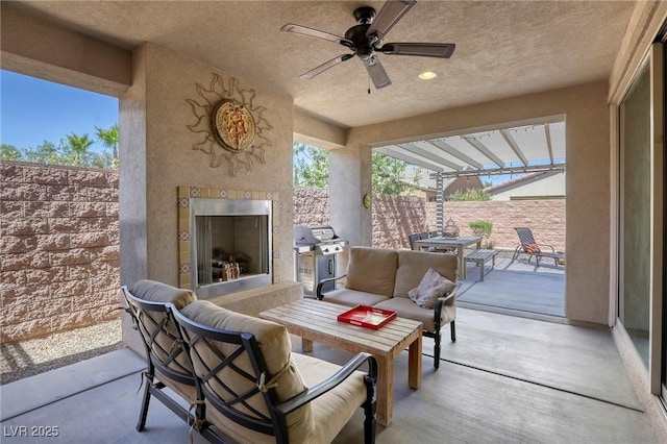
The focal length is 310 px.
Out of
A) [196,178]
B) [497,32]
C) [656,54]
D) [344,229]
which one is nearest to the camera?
[656,54]

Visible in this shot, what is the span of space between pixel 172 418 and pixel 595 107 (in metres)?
4.91

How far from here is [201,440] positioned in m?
1.80

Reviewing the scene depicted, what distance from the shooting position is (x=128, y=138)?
2.86m

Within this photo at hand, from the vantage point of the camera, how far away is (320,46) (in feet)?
9.07

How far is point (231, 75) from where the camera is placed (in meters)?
3.36

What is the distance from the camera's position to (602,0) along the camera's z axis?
217cm

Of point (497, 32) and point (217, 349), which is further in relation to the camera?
point (497, 32)

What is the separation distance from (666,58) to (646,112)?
1.56 feet

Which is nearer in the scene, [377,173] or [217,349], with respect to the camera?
[217,349]

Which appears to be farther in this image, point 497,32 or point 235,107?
point 235,107

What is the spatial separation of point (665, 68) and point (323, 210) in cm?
473

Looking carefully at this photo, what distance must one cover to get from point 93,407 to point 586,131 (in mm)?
5194

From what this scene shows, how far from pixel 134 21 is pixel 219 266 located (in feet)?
7.48

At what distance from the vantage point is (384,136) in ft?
16.6

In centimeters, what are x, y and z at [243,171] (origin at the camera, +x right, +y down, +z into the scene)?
(-101, -56, 352)

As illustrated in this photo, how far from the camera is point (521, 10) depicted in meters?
2.29

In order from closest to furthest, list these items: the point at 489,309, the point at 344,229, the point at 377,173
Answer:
the point at 489,309 → the point at 344,229 → the point at 377,173

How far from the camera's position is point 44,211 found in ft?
9.86

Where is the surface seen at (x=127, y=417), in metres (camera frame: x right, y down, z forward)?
(-1.32, 1.25, 2.01)

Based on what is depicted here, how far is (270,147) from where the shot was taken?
12.5 feet

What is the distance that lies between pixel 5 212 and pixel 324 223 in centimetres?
421

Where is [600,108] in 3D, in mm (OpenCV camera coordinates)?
(2947, -1246, 3471)
